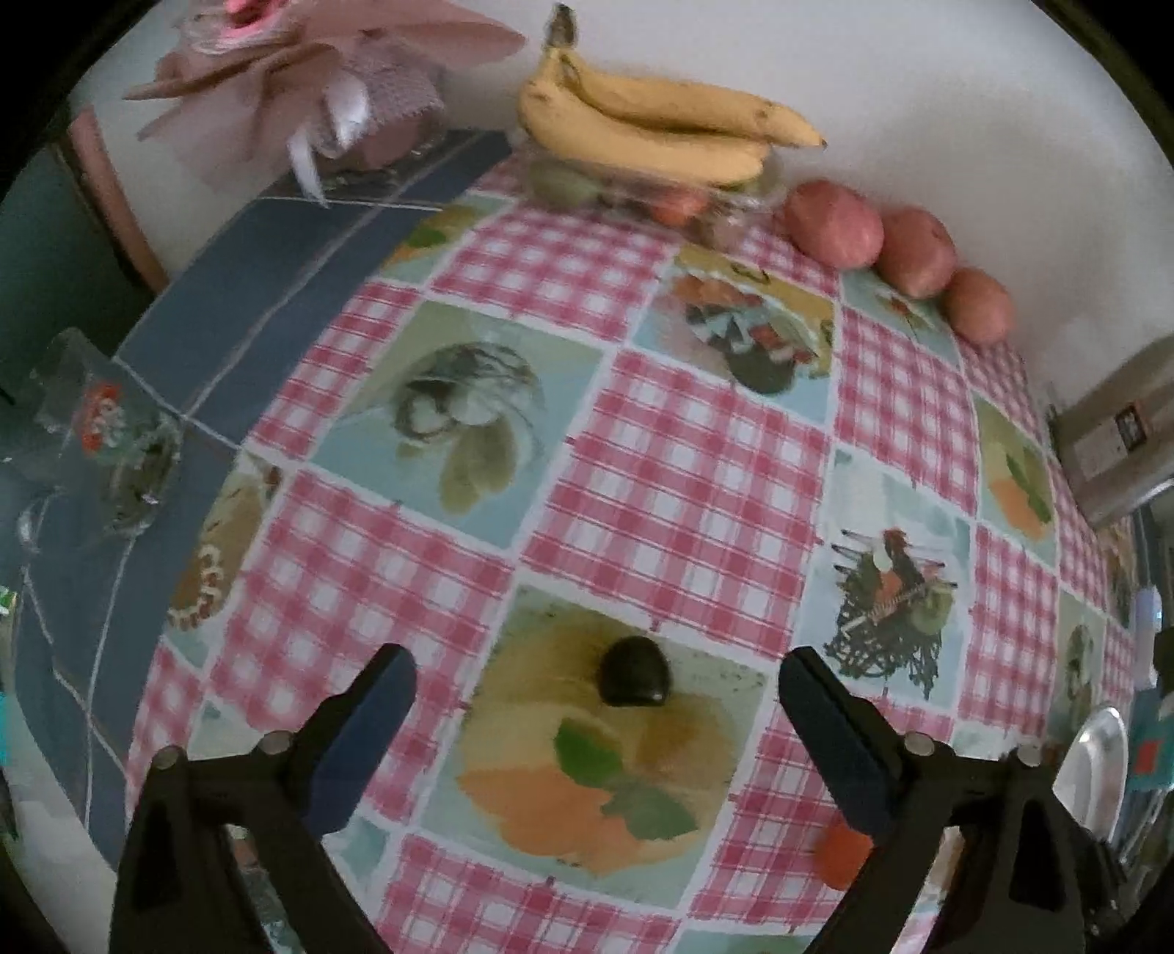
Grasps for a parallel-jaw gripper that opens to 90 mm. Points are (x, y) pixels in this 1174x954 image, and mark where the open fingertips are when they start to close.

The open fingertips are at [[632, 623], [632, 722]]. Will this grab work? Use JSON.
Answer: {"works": true}

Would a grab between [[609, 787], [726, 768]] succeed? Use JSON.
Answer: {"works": false, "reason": "misses"}

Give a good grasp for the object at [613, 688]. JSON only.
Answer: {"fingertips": [[570, 674], [690, 668]]}

